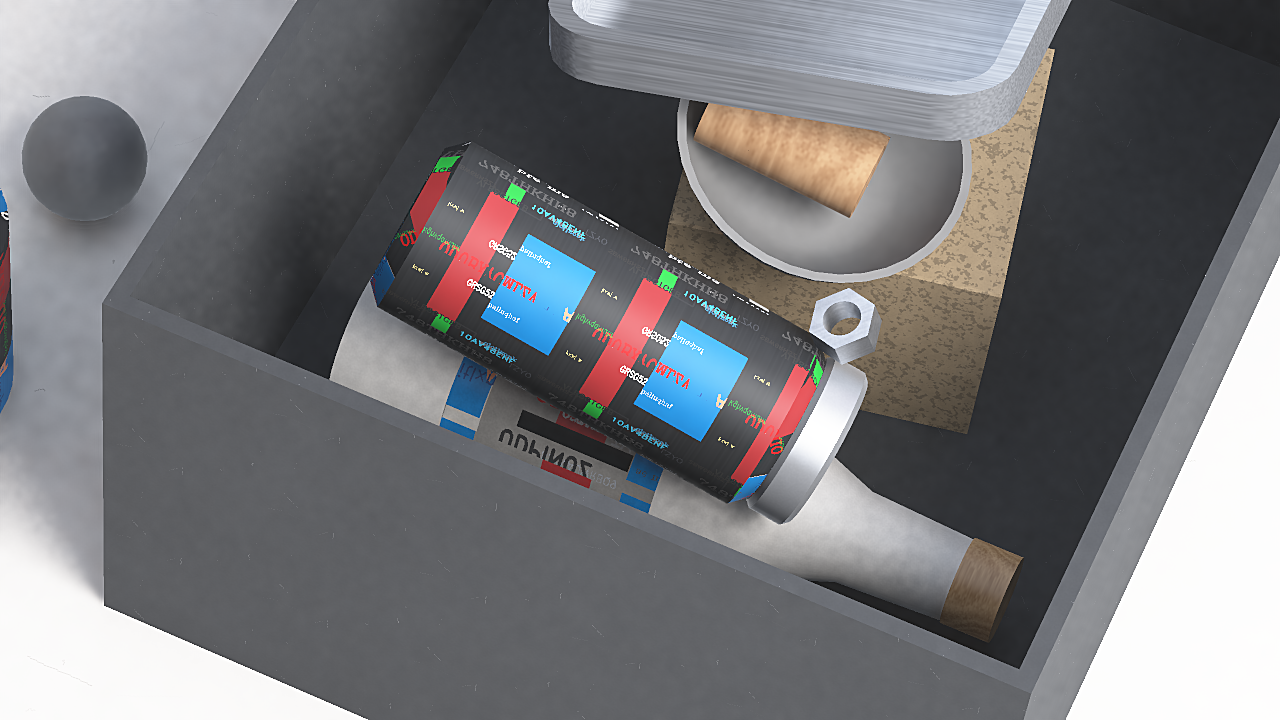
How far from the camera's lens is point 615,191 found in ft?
5.592

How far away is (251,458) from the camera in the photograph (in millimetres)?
1485

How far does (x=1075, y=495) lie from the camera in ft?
5.405

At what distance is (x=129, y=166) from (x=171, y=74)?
0.241 ft

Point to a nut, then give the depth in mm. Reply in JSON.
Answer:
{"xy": [841, 310], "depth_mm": 1532}

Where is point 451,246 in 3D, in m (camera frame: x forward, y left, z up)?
(1.509, 0.058, 0.035)

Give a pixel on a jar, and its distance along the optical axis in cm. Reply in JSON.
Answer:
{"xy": [617, 333], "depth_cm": 151.3}

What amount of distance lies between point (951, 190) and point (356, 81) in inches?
7.88

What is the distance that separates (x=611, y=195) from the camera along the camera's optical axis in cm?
170.3

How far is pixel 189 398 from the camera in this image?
1.474 meters

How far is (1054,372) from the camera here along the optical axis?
5.499ft

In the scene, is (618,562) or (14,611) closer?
(618,562)

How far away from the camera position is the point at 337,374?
62.92 inches

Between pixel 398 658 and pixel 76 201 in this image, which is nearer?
pixel 398 658

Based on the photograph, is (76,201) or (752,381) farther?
(76,201)

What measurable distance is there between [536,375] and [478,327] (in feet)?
0.079

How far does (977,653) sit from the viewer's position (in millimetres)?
1410

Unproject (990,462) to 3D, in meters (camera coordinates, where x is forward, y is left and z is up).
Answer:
(1.652, -0.119, -0.035)

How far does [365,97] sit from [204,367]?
199 mm
